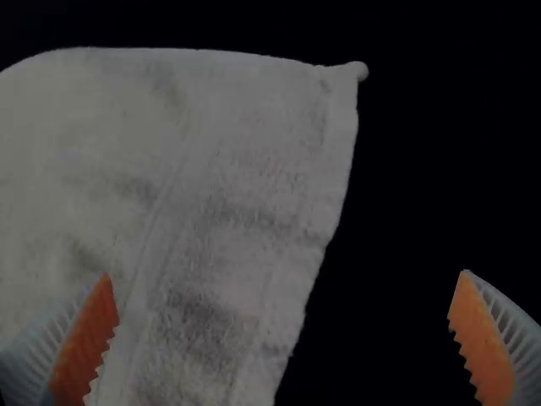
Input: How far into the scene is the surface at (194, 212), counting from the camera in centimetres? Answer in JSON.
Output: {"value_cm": 21.4}
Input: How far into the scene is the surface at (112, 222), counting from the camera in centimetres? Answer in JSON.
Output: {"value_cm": 22.4}
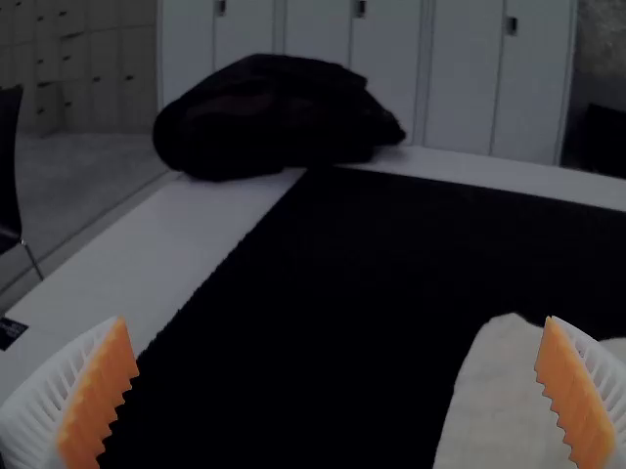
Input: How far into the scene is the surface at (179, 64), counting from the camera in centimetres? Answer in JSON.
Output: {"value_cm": 355.4}
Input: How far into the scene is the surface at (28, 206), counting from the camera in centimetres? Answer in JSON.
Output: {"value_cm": 256.5}
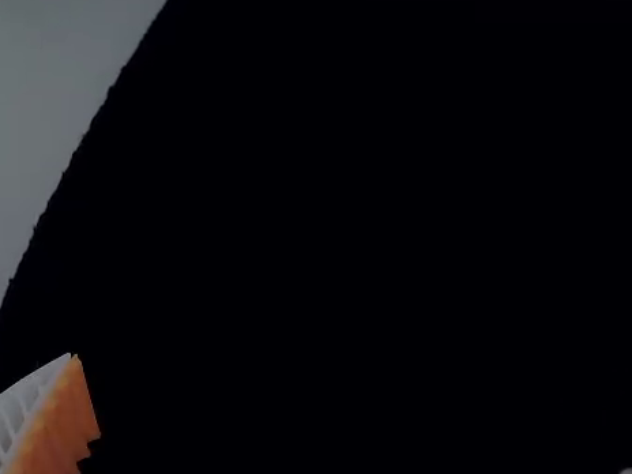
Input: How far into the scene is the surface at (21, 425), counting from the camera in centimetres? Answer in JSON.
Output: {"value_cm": 10.6}
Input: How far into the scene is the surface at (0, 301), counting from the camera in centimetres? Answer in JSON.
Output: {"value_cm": 34.9}
